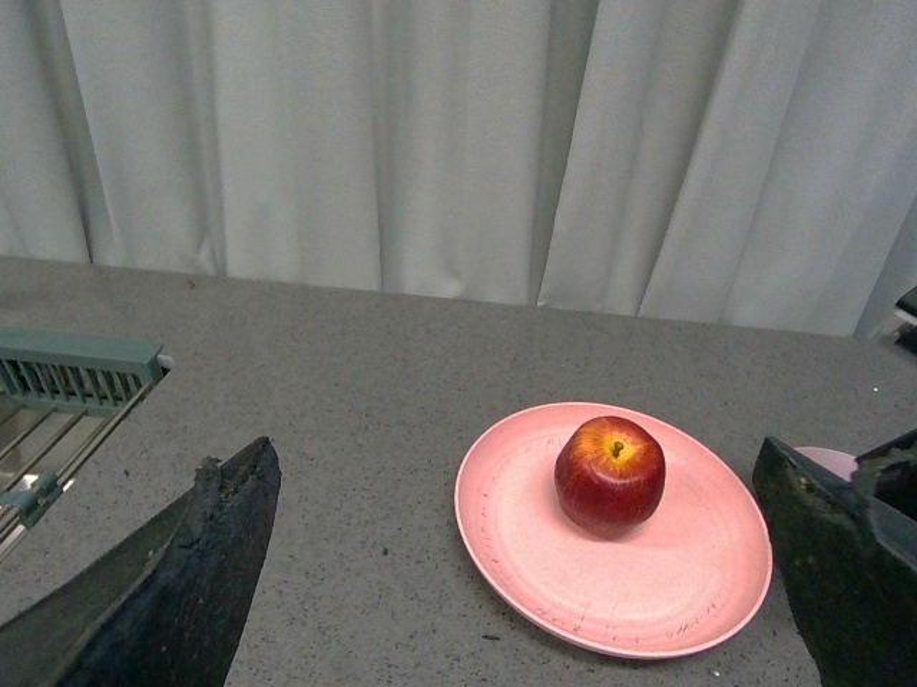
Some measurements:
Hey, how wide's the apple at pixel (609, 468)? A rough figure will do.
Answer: Measured across, the apple at pixel (609, 468) comes to 0.07 meters.
